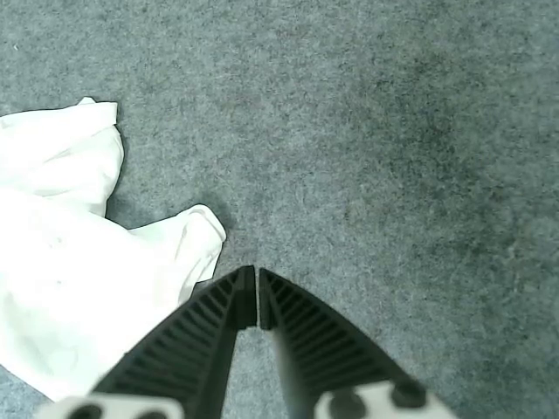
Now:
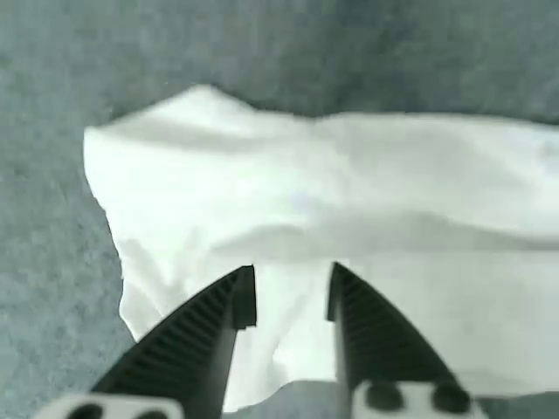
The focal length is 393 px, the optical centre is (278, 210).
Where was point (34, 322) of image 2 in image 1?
[129, 209]
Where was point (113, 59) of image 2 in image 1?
[246, 18]
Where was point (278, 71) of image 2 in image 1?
[372, 46]
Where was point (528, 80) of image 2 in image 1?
out of view
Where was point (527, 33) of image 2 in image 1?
out of view
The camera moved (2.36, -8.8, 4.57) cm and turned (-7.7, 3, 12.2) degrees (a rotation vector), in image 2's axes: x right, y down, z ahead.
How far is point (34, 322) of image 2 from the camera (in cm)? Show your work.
Match in image 1: (129, 209)
Lens distortion: small
With the camera's turn undone = (129, 209) rotated by (7.7, -3, -12.2) degrees = (102, 190)
Disparity in y = 190 − 322 = -132 px
Pixels from centre = 190 − 210 = -20 px
Depth = (focal length × move down − pixels from centre × move ahead) ÷ disparity = (393 × (-8.8) − (-20) × 4.57) ÷ (-132) = (-3458.4 − (-91.4)) ÷ (-132) = -3367 ÷ (-132) = 25.5 cm
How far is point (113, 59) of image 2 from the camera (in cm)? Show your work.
Match in image 1: (246, 18)
Lens distortion: small
With the camera's turn undone = (246, 18) rotated by (7.7, -3, -12.2) degrees = (173, -39)
Disparity in y = -39 − 59 = -98 px
Pixels from centre = -39 − 210 = -249 px
Depth = (focal length × move down − pixels from centre × move ahead) ÷ disparity = (393 × (-8.8) − (-249) × 4.57) ÷ (-98) = (-3458.4 − (-1137.93)) ÷ (-98) = -2320.47 ÷ (-98) = 23.7 cm
